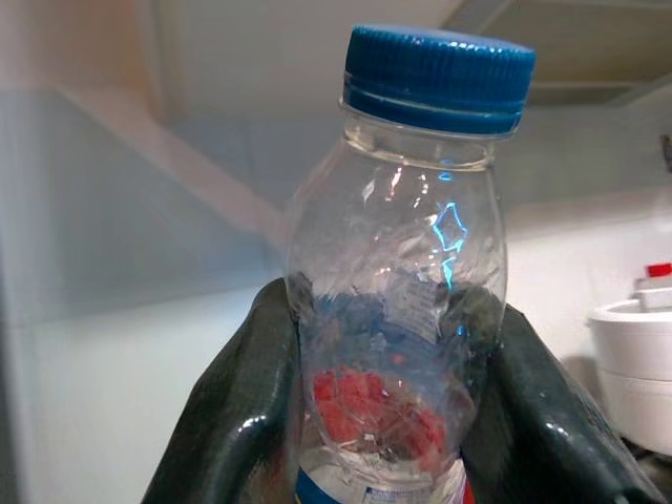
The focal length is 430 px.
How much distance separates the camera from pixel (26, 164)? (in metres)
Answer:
It's about 0.461 m away.
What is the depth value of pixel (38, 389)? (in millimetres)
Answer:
I'd estimate 448 mm.
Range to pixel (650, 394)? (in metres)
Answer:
0.500 m, roughly.
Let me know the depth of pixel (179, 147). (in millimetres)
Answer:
Approximately 519 mm.
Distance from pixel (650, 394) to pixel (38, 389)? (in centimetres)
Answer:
Looks like 68.5 cm.
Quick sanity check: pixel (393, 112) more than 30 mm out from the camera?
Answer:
yes
